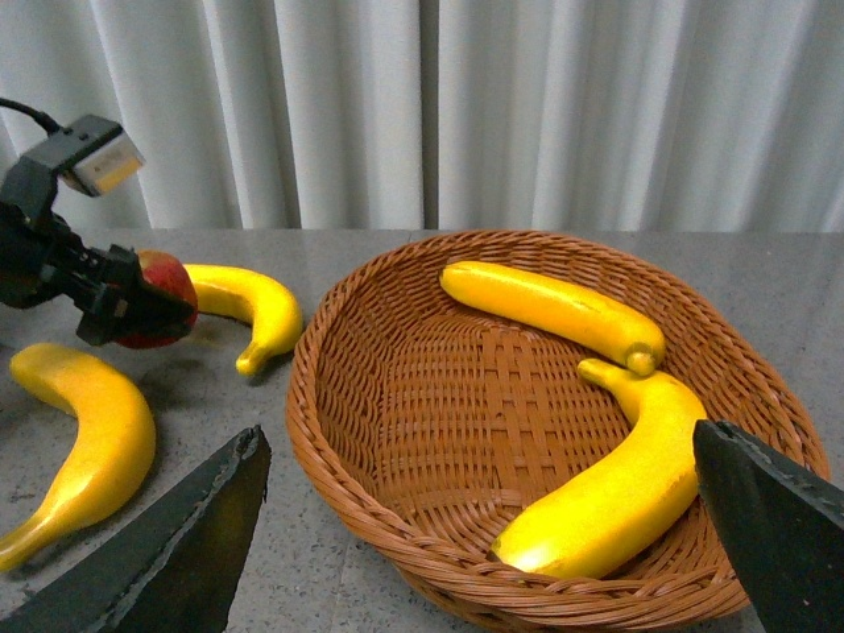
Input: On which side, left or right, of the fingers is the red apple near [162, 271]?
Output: left
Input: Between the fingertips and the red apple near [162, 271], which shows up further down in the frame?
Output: the fingertips
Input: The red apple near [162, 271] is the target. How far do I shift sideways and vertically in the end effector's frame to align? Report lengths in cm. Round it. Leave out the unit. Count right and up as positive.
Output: [-19, -8]
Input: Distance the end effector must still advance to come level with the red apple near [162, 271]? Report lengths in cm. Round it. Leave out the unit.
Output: 26
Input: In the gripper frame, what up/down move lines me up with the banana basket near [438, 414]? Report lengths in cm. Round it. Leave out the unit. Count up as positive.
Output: -15
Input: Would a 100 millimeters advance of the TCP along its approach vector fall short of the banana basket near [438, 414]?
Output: yep
